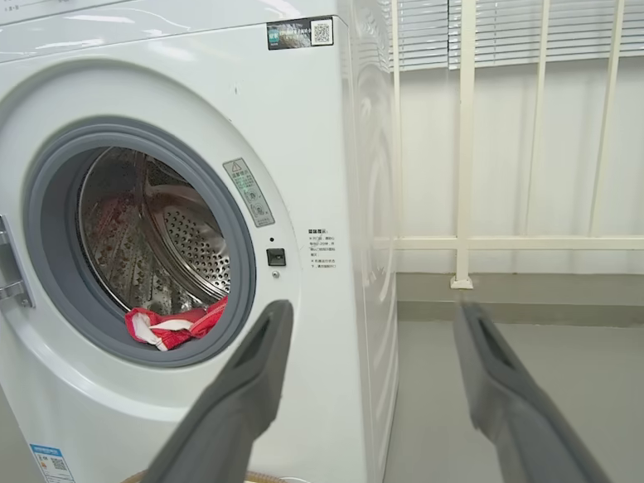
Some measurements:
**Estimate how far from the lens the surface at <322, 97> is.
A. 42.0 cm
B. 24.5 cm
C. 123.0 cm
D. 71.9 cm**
A.

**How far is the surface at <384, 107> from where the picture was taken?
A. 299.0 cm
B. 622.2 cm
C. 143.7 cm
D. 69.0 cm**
D.

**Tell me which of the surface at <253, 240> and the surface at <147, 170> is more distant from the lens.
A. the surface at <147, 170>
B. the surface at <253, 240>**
A.

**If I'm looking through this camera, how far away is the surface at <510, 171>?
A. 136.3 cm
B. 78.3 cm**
A.

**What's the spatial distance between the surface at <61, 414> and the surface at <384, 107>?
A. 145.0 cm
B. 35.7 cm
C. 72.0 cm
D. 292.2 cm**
C.

